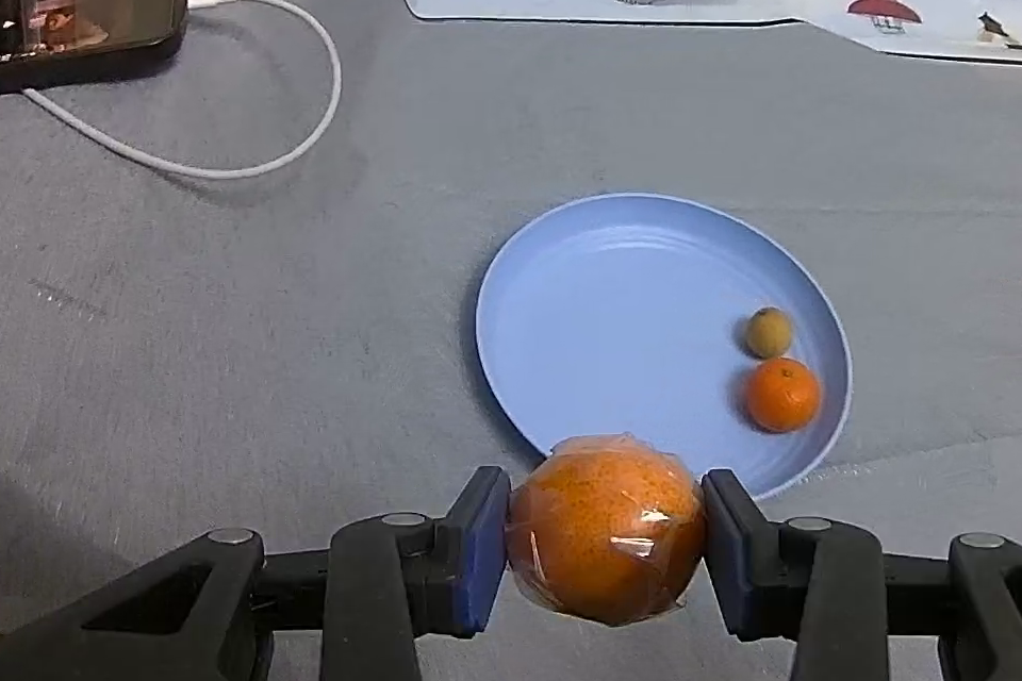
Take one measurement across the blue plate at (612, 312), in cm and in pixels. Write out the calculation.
Physical span ~ 19.7 cm
Edge pixels: (478, 297), (851, 376)
Span in the image = sqrt((851 - 478)**2 + (376 - 297)**2) = 381 px
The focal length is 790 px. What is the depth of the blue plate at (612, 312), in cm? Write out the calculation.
Depth = focal length * physical span / span in the image = 790 * 19.7 / 381 = 40.8 cm
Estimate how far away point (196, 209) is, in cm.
26.8
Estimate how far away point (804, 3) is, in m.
0.67
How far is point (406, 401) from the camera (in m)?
0.34
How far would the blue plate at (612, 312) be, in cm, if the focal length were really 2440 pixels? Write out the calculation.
Depth = focal length * physical span / span in the image = 2440 * 19.7 / 381 = 126.2 cm
